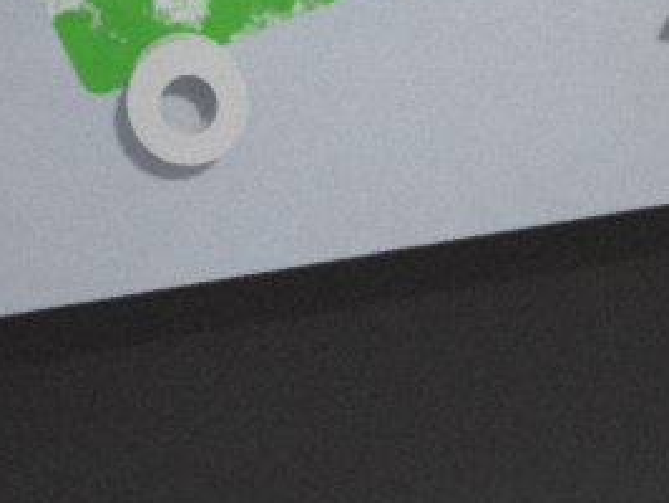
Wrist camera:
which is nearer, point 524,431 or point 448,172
point 448,172
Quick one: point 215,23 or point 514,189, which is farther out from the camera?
point 514,189
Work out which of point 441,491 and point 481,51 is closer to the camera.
point 481,51
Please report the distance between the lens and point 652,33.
~0.444m
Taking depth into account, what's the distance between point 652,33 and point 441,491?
~0.369m
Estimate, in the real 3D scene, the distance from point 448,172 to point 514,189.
~0.051m
